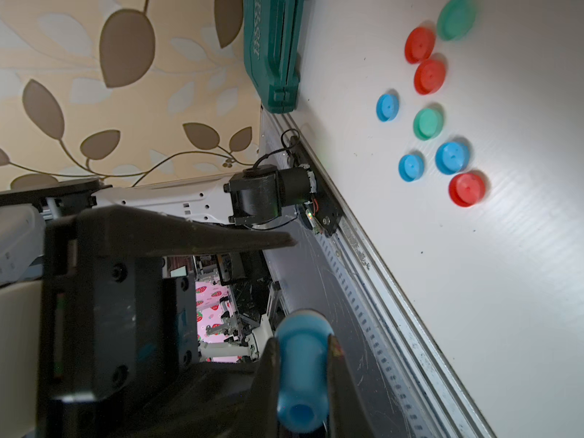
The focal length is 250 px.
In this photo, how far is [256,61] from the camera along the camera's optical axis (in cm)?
45.7

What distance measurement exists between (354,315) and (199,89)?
1.805 feet

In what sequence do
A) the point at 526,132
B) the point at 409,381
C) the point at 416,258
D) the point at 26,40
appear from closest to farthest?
the point at 526,132 < the point at 416,258 < the point at 409,381 < the point at 26,40

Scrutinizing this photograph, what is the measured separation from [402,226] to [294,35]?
30.8 cm

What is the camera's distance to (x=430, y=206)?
0.746 feet

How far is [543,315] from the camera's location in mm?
164

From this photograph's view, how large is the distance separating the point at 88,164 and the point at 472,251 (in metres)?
0.772

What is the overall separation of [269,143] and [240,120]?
105 mm

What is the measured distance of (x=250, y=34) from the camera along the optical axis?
45.3 cm

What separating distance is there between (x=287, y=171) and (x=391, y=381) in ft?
1.082

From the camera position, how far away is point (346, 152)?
12.90 inches

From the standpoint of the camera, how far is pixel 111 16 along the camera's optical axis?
428 mm

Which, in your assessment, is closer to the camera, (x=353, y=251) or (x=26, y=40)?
(x=353, y=251)

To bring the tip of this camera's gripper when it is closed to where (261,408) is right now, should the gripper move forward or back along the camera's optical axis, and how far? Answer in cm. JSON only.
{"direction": "back", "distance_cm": 3.1}

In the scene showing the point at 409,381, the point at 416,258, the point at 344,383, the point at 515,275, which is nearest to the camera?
the point at 344,383

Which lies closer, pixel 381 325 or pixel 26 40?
pixel 381 325

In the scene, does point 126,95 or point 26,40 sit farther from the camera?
point 126,95

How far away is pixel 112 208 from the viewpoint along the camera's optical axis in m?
0.111

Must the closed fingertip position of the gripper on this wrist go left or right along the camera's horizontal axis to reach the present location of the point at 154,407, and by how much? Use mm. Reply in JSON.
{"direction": "left", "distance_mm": 64}

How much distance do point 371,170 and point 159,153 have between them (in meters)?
0.575

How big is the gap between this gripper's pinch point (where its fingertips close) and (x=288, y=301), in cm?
66.3

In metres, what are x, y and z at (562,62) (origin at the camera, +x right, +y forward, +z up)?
(0.153, 0.130, 0.082)

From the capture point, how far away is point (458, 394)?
0.244 meters

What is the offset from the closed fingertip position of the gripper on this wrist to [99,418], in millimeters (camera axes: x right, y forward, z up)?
(-82, 8, -26)

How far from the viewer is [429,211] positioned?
0.751 feet

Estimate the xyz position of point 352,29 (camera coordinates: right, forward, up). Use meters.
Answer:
(0.068, 0.269, 0.198)

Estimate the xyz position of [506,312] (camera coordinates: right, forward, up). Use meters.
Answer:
(0.169, 0.186, -0.069)
